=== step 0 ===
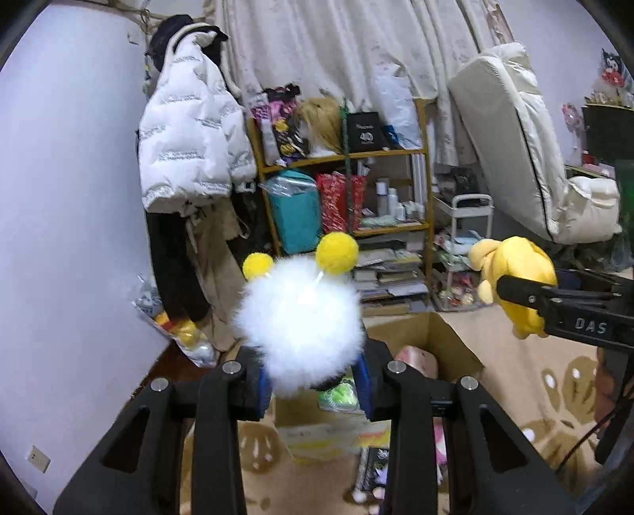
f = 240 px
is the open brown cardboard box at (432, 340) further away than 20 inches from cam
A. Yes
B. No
B
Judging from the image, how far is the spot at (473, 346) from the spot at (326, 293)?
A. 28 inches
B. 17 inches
B
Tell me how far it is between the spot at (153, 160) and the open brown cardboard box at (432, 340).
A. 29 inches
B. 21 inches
A
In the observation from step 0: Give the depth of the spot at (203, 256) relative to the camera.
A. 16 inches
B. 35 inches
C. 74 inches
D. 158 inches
B
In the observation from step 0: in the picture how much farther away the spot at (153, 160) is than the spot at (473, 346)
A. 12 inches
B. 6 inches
B
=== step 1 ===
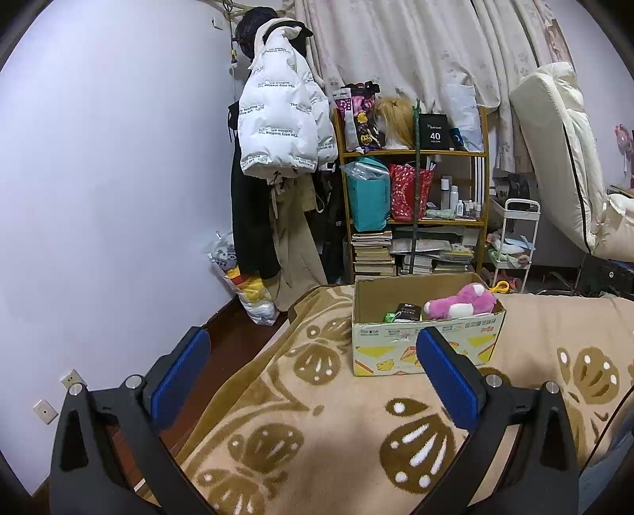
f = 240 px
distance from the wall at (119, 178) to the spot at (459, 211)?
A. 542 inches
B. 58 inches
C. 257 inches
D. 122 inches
B
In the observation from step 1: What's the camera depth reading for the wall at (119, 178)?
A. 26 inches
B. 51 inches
A
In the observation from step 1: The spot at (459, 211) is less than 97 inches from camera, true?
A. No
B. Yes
B
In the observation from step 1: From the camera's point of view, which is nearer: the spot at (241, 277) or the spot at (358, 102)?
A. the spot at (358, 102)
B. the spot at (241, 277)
A
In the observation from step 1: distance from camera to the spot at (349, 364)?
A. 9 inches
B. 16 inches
B
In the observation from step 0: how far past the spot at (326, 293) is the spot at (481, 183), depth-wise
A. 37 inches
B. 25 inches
A
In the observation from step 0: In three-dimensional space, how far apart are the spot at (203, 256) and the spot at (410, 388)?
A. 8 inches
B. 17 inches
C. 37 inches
C
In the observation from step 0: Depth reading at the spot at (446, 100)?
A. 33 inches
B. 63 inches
A
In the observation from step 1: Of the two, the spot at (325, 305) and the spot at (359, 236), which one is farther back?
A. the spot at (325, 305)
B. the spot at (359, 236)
B
